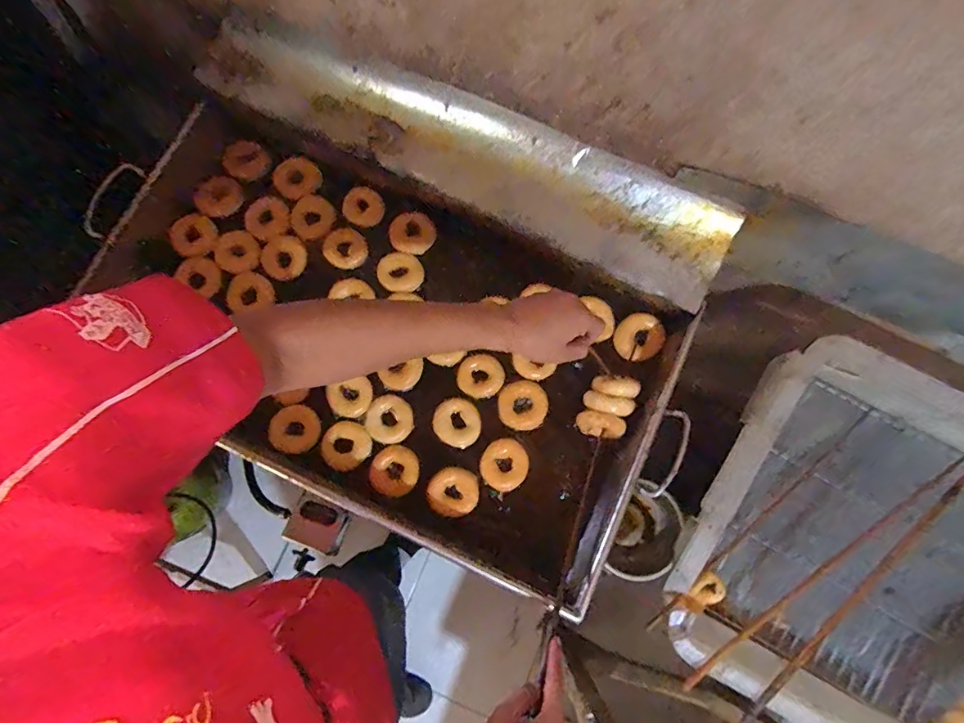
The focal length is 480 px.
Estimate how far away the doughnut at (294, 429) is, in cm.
73.4
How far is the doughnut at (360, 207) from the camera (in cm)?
78.5
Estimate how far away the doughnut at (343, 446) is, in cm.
72.9
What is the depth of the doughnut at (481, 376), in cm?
76.1
